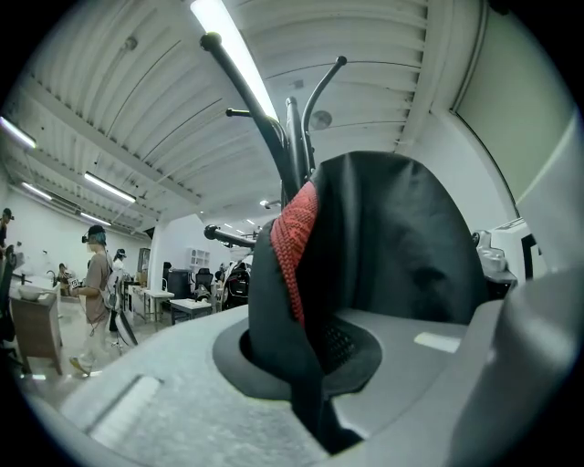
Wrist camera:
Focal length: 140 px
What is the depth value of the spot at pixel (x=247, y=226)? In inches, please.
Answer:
230.4
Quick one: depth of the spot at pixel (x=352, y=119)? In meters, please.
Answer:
1.249
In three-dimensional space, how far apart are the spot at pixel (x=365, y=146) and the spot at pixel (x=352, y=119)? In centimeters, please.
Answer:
51.3
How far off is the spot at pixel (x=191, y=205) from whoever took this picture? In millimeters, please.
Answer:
2701
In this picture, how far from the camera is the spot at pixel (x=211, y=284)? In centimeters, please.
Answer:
323.3
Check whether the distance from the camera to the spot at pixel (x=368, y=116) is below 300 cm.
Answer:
yep
